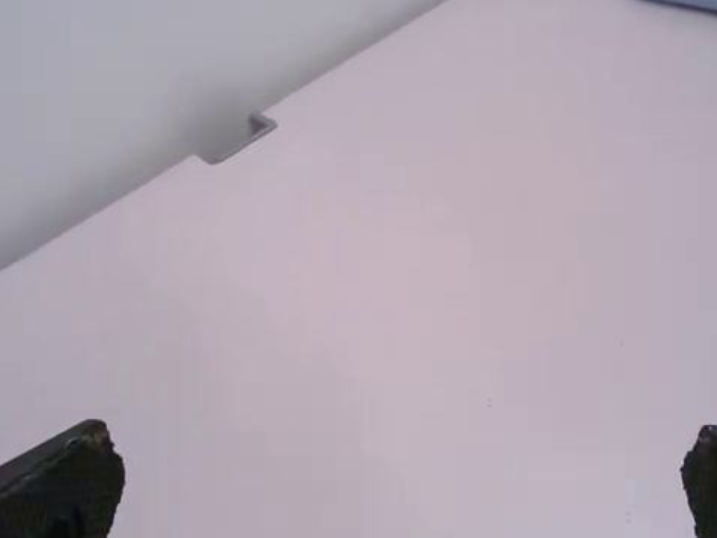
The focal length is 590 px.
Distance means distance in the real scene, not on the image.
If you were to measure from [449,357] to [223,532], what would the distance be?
0.436 ft

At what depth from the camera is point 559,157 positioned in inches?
15.34

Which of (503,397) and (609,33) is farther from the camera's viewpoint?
(609,33)

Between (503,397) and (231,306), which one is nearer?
(503,397)

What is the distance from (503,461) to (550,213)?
16.3 cm

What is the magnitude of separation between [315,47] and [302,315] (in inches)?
11.88

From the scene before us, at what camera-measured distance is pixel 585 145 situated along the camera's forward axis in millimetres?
393

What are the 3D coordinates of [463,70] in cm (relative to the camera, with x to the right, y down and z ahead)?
(8.9, -16.9, 48.8)

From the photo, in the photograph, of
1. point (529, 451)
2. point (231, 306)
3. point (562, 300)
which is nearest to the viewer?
point (529, 451)

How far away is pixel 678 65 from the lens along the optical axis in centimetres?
43.3

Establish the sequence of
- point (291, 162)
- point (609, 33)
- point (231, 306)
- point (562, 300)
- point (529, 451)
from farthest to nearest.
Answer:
point (609, 33) > point (291, 162) > point (231, 306) > point (562, 300) > point (529, 451)

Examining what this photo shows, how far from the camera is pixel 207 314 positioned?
1.181 feet

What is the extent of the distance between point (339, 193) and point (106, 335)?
0.17 meters

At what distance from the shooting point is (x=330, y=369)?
315mm

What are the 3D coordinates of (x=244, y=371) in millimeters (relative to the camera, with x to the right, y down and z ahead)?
(-61, 55, 326)

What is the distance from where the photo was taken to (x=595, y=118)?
16.14 inches

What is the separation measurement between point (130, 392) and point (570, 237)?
10.42 inches

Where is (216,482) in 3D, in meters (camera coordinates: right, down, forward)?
(-0.067, 0.101, 0.286)

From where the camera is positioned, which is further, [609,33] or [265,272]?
[609,33]

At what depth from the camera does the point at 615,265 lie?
320mm

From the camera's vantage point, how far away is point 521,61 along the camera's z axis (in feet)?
1.57

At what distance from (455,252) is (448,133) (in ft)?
0.40

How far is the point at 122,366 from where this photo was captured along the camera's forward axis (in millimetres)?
346
